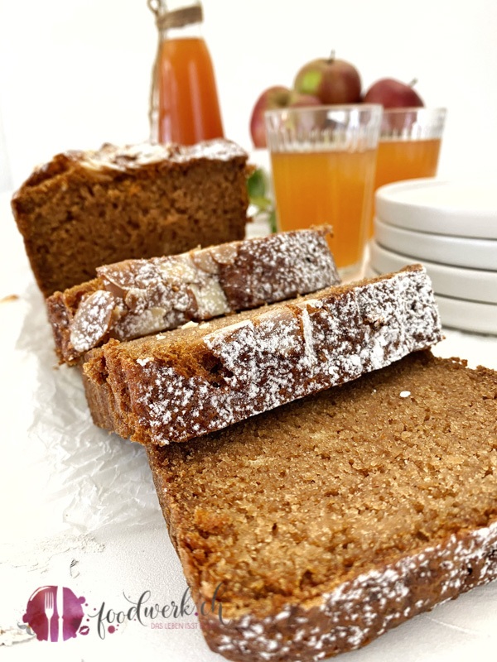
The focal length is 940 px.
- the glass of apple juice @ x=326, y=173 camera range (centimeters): 47.8
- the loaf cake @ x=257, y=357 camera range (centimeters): 31.6
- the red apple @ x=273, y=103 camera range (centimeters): 58.3
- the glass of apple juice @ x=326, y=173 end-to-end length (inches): 3.5
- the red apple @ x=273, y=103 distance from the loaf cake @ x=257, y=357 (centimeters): 30.7
